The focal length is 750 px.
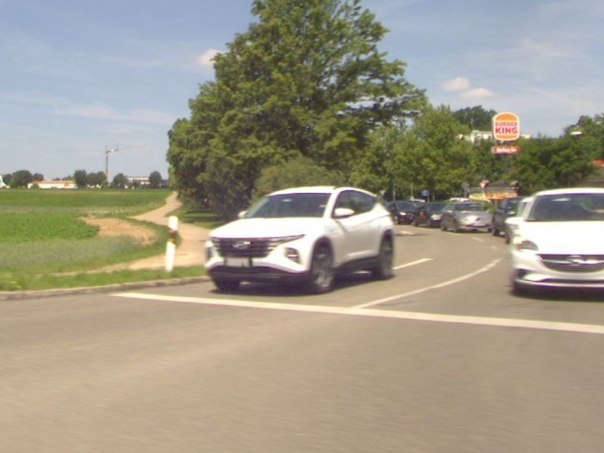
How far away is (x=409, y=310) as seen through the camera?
10016 millimetres

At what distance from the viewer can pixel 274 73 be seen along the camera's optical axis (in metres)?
29.0

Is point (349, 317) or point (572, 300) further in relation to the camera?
point (572, 300)

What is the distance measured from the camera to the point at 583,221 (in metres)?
13.2

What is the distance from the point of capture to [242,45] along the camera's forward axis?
3152 centimetres

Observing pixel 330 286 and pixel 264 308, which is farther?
pixel 330 286

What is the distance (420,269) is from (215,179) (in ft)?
99.6

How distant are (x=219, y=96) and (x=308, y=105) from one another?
650 cm

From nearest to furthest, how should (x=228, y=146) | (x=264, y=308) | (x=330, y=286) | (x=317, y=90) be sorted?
(x=264, y=308) → (x=330, y=286) → (x=228, y=146) → (x=317, y=90)

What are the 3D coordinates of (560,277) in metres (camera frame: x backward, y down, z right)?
(-10.55, 0.61, 3.29)

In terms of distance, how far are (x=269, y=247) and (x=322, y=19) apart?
2078cm

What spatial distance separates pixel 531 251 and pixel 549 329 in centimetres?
235

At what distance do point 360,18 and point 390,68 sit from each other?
236 cm

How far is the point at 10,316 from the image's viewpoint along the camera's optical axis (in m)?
8.94

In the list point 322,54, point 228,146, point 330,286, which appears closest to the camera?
point 330,286

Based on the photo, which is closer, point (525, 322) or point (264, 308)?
point (525, 322)

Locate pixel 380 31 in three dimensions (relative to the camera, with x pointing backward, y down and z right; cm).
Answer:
(-3158, -776, 316)

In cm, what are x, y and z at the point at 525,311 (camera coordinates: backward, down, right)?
(-999, 99, 271)

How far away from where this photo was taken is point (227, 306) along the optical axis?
33.5 ft

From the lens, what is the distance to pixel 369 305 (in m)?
10.4

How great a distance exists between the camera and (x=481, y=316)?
9.39m

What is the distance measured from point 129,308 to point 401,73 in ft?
78.7

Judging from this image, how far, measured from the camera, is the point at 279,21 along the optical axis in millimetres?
33711
